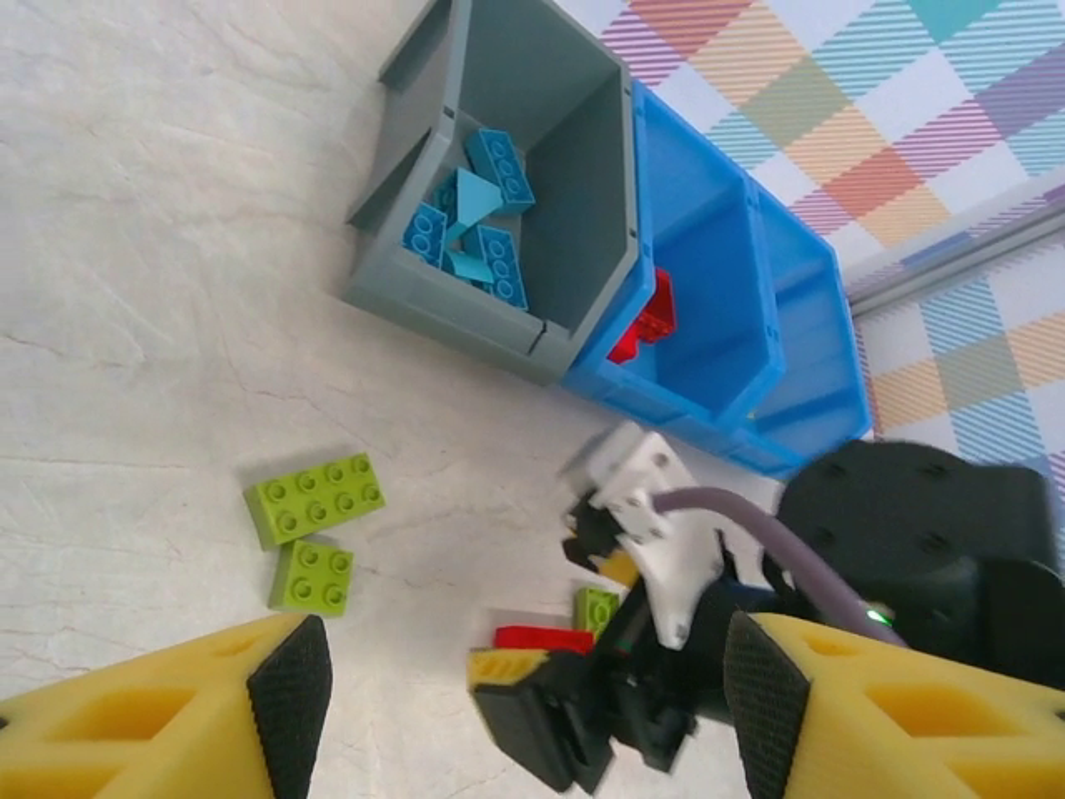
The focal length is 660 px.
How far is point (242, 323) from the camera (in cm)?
35.5
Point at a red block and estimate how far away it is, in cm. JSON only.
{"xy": [516, 636], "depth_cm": 37.7}
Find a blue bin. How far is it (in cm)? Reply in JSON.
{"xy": [756, 378], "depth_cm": 49.5}
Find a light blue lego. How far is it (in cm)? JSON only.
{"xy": [490, 148], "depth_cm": 50.0}
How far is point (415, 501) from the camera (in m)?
0.39
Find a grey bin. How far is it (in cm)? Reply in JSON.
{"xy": [508, 65], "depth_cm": 49.1}
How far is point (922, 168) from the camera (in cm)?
78.3
